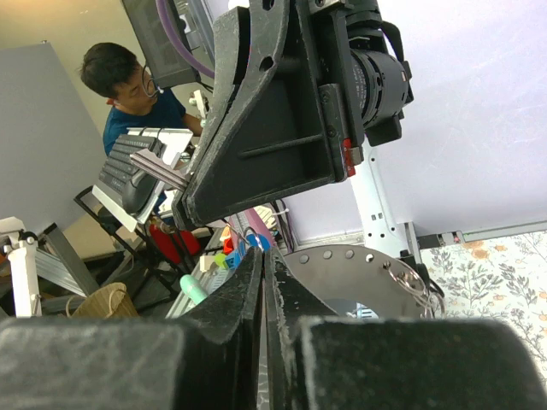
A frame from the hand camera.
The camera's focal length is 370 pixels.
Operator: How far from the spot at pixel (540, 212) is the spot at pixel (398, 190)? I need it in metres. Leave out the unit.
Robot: 0.298
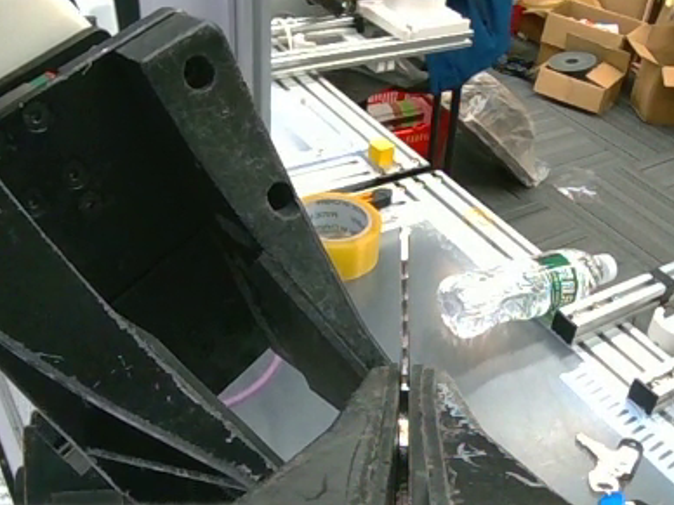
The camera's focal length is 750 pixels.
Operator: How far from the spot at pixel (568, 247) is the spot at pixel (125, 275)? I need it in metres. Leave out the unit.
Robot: 2.225
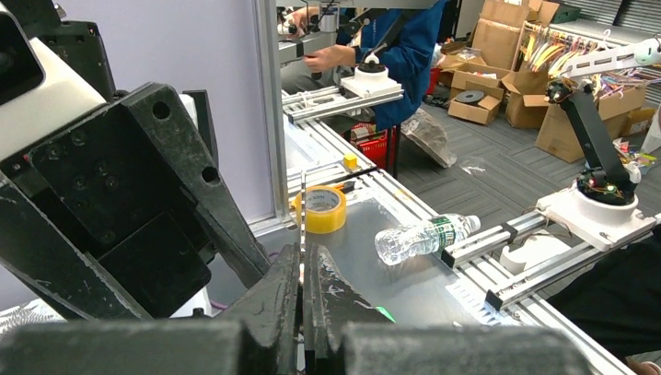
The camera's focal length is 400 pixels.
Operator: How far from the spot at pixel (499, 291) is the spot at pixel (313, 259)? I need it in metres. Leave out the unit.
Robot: 0.618
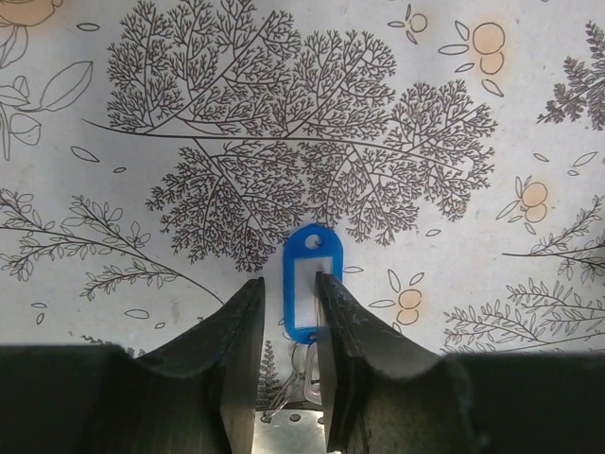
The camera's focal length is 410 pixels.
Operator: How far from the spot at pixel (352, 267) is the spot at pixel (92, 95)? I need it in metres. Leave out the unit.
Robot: 0.104
